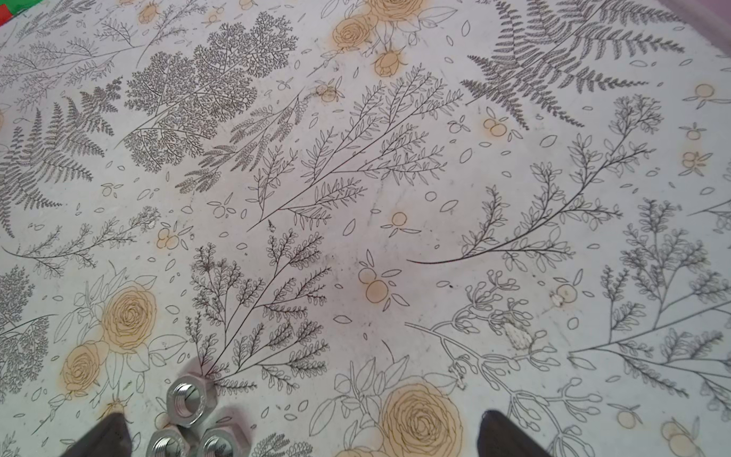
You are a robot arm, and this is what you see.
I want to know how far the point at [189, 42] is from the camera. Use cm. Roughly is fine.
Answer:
28 centimeters
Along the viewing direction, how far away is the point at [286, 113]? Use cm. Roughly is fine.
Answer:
25 centimeters
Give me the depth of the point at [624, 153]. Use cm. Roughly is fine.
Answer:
23 centimeters
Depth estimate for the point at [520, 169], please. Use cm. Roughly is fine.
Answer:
23 centimeters
